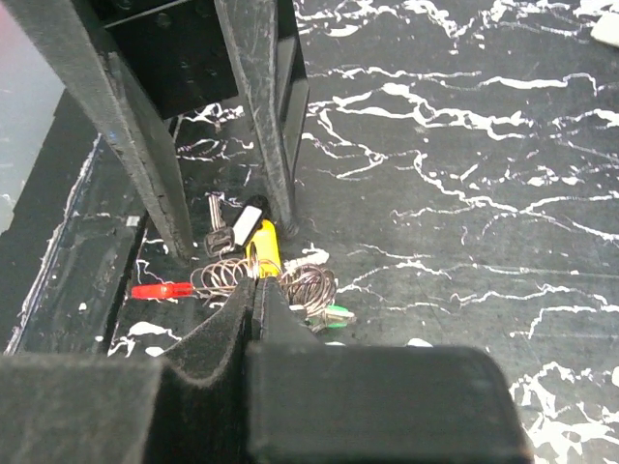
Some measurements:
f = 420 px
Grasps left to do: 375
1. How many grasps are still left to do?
375 grasps
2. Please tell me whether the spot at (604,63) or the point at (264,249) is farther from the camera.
the spot at (604,63)
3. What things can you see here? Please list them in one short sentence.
A black gripper, a small pile with coiled wire, a metal key-like piece and red, yellow and green plastic pieces, and a black surface with white veins.
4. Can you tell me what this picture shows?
A black gripper is poised over a small jumble of coiled wire and colourful plastic pieces on a black, white-veined surface.
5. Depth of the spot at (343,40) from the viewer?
approx. 39.0 cm
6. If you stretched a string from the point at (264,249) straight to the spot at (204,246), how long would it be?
approx. 5.3 cm
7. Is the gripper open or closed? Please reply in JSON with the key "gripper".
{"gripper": "open"}
